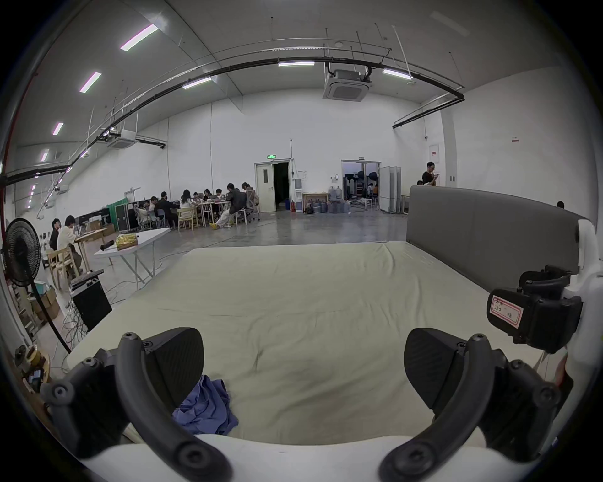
[request] How far from the spot at pixel [270, 134] is the spot at pixel [278, 243]?
A: 47 ft
B: 28 ft
C: 17 ft
[reply] C: 17 ft
[request] If I'm looking through this camera, how far away is the spot at pixel [158, 266]?
A: 4 ft
B: 7 ft
[reply] B: 7 ft
[request] How far from the camera would you say the spot at pixel [267, 184] is?
A: 77 ft
B: 23 ft
C: 42 ft
D: 13 ft
[reply] B: 23 ft
[request] Measure how far the spot at pixel [302, 355] and the spot at pixel [148, 206] are from each other.
A: 50 ft
B: 25 ft
[reply] B: 25 ft
[request] Given the spot at pixel [278, 243] and the spot at pixel [148, 206], return the one farther from the camera.
A: the spot at pixel [278, 243]
B: the spot at pixel [148, 206]
[reply] B: the spot at pixel [148, 206]
[request] How do the spot at pixel [302, 355] and the spot at pixel [187, 249] compare, which is closer to the camera?
A: the spot at pixel [302, 355]
B: the spot at pixel [187, 249]
[reply] A: the spot at pixel [302, 355]
[request] What's the camera depth reading for the spot at pixel [270, 134]?
A: 13 ft
B: 21 ft
C: 8 ft
D: 33 ft
[reply] B: 21 ft
